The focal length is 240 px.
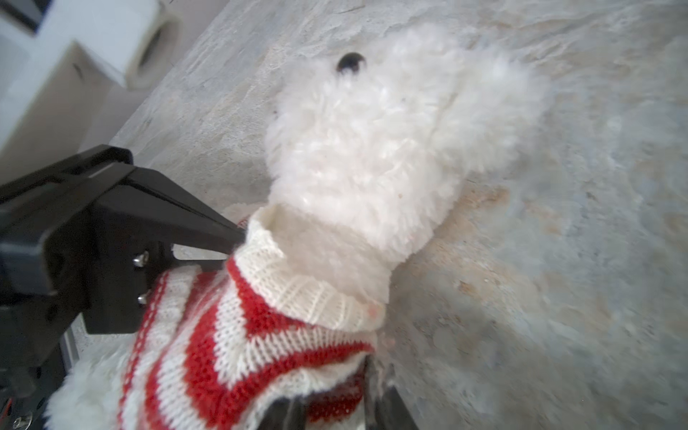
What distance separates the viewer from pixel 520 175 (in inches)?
6.29

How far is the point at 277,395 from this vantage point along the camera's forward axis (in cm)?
7.3

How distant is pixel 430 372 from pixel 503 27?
0.267 m

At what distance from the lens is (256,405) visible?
0.236 ft

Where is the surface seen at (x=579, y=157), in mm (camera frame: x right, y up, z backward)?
(155, 44, -151)

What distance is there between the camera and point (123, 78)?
92 mm

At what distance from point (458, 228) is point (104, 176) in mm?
192

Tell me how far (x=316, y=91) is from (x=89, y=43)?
87mm

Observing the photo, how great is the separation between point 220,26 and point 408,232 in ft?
1.735

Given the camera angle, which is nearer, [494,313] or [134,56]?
[134,56]

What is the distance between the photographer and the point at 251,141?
11.03 inches

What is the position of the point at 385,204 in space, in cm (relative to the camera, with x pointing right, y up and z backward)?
(2.4, 1.1, -10.9)

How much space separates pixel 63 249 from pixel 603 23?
0.336 m

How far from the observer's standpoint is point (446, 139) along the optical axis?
108 mm

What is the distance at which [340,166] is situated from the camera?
0.117 m

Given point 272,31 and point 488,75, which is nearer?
point 488,75

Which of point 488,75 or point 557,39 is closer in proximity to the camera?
point 488,75

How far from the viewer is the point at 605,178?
143mm

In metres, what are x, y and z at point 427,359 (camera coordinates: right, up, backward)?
(0.056, -0.070, -0.141)

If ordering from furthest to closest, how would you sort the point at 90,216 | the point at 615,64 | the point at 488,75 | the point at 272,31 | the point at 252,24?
the point at 252,24, the point at 272,31, the point at 615,64, the point at 488,75, the point at 90,216

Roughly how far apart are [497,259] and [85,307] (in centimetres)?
21.2

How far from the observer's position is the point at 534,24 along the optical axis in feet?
0.652

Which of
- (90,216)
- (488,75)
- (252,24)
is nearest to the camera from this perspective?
(90,216)
